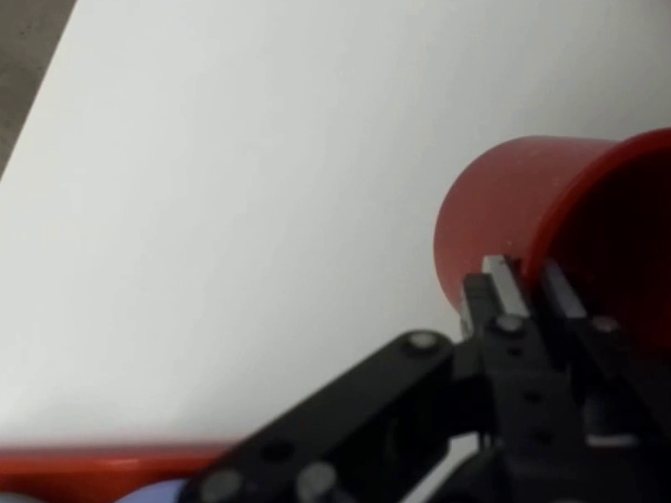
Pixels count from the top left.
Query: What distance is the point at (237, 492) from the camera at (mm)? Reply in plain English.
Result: The camera is separated from the point at (237, 492) by 85 mm.
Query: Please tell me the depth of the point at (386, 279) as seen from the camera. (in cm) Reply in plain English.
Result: The point at (386, 279) lies at roughly 34.4 cm from the camera.
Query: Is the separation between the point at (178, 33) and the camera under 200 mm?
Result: no
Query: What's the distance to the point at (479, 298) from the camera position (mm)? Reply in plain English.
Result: The estimated depth of the point at (479, 298) from the camera is 148 mm.
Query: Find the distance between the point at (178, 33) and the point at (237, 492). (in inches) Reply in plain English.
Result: From the point at (178, 33) to the point at (237, 492) it is 11.1 in.
